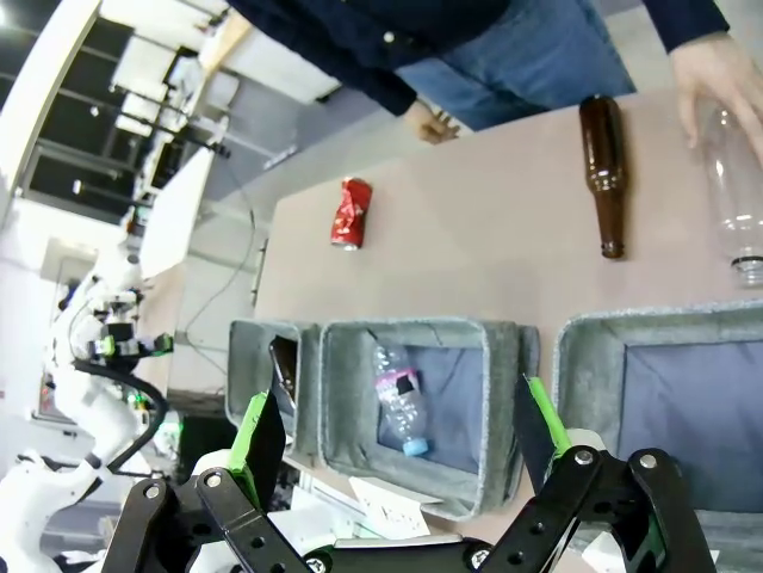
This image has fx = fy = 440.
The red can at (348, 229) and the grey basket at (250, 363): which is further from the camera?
grey basket

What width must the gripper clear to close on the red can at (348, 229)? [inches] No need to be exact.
2

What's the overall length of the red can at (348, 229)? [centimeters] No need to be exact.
13

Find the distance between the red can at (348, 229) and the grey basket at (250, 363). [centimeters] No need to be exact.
36

